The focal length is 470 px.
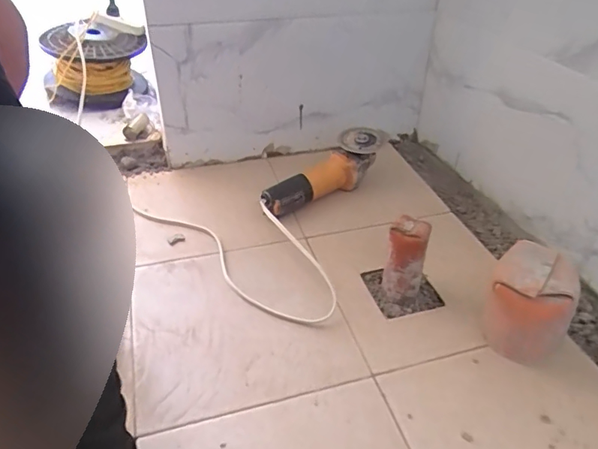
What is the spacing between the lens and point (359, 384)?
612 millimetres

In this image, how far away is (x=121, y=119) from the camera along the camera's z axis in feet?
3.65

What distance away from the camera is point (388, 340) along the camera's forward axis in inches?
26.38

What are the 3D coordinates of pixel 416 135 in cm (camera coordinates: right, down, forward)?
(28.0, -21.3, 113.1)

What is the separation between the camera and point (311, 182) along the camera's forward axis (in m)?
0.94

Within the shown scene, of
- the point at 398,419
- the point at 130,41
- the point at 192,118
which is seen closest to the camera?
the point at 398,419

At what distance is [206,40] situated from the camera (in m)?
0.88

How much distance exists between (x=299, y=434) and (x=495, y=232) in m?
0.57

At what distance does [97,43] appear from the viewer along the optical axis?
1107 mm

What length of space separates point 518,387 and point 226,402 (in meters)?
0.37

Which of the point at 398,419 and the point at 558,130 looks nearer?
the point at 398,419

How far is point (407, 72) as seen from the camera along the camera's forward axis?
3.333 ft

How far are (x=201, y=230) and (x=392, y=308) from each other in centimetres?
35.9

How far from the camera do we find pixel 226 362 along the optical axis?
2.087 feet

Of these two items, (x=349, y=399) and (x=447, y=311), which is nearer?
(x=349, y=399)

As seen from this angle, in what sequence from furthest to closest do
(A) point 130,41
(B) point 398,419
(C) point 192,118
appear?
(A) point 130,41 → (C) point 192,118 → (B) point 398,419

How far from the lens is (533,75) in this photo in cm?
75.0

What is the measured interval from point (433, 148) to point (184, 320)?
69.3 cm

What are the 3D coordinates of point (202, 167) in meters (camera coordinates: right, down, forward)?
(-0.209, -0.124, 1.028)

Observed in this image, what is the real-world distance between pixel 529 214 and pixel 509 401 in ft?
1.27

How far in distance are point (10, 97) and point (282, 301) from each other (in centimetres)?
48.0

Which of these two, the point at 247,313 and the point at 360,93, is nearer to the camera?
the point at 247,313

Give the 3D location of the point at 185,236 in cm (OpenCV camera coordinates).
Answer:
(-19.8, 2.2, 83.3)
